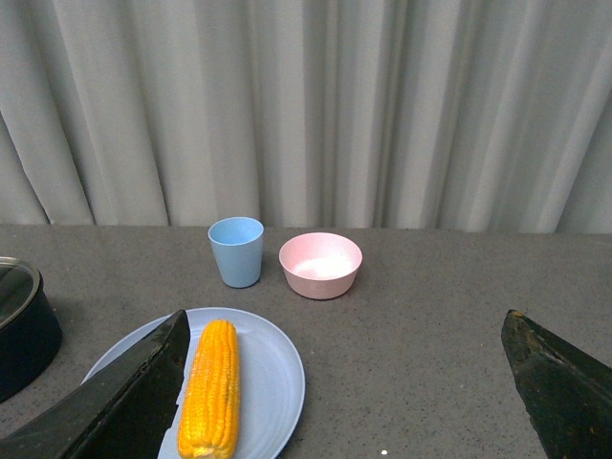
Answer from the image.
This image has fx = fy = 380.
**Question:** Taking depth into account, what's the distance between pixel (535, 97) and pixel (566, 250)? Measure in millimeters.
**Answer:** 264

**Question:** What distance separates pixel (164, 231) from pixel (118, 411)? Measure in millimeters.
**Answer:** 667

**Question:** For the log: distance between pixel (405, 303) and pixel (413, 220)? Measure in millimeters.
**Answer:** 238

